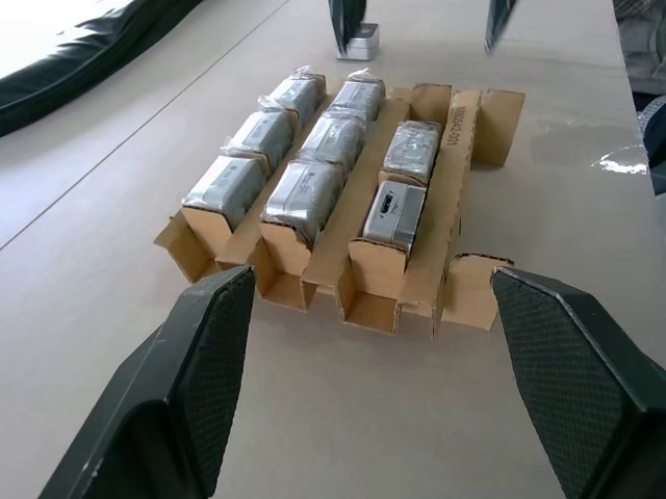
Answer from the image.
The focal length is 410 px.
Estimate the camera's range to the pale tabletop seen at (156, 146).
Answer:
12.9 in or so.
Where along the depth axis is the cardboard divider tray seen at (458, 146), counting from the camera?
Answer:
About 9.2 in from the camera.
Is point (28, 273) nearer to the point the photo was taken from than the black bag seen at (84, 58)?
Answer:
yes
